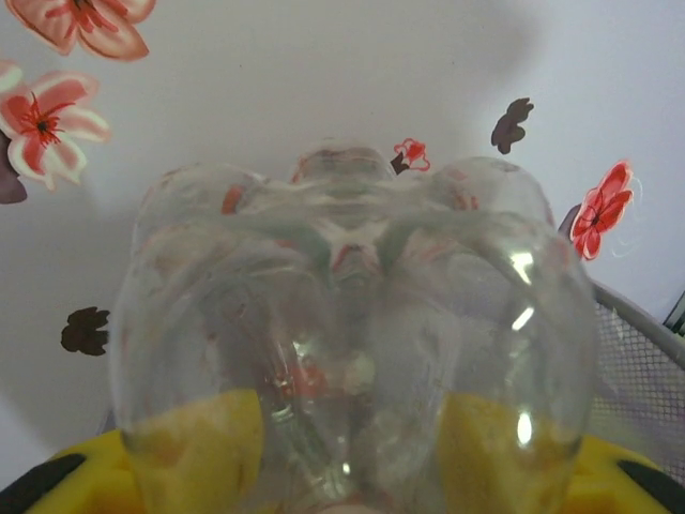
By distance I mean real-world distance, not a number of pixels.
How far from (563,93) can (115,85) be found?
30.4cm

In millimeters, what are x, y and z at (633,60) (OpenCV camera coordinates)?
(226, -152, 324)

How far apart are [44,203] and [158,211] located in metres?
0.057

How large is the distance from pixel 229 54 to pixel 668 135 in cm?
40.3

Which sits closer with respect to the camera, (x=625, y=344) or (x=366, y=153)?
(x=625, y=344)

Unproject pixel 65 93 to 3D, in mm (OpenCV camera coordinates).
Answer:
(-134, -79, 201)

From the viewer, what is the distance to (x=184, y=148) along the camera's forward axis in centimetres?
23.6

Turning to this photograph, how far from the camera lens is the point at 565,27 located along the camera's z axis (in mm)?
285

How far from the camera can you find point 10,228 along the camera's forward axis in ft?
0.737

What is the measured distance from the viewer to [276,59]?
0.750ft

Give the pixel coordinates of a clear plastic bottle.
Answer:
[353, 322]

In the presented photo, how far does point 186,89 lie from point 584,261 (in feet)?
1.416

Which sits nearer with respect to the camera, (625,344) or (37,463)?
(625,344)

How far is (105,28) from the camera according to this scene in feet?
0.634

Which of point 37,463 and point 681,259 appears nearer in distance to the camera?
point 37,463

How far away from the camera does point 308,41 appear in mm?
230

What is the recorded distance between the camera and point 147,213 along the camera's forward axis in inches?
9.82

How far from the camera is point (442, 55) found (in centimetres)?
26.3
